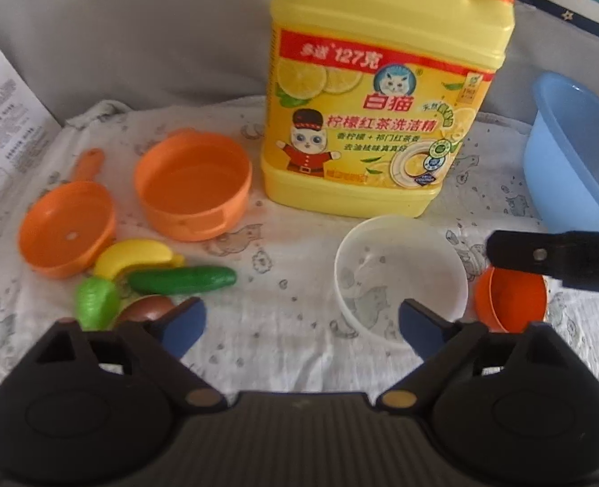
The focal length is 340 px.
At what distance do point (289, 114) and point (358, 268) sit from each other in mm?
119

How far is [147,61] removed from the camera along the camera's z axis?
30.9 cm

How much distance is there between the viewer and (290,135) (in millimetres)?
212

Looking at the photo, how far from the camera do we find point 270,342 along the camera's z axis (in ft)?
0.676

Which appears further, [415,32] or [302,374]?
[302,374]

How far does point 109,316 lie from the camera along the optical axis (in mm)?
186

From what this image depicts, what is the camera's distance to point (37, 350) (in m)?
0.068

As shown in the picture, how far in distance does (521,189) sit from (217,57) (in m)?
0.373

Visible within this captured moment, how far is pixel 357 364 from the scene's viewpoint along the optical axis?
20.3cm

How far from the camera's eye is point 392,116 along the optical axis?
19.0cm

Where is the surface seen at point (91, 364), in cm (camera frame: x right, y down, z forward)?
(-5.0, 3.0, 6.6)

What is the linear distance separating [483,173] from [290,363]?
0.272 meters

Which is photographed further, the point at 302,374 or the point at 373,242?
the point at 373,242

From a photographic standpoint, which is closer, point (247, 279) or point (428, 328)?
point (428, 328)

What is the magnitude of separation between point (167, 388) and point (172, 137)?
24.0 cm

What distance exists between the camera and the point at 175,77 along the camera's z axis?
1.076 ft

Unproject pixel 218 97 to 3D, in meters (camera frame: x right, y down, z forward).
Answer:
(-0.094, -0.166, 0.349)

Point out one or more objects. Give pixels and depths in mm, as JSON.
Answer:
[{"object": "toy cucumber", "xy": [183, 280], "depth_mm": 211}, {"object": "orange toy pot", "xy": [192, 184], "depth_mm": 263}, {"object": "orange bowl", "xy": [512, 300], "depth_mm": 223}, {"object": "green toy vegetable", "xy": [96, 307], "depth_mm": 179}, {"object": "toy banana", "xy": [134, 256], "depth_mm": 209}, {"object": "orange toy pan", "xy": [67, 229], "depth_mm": 230}]
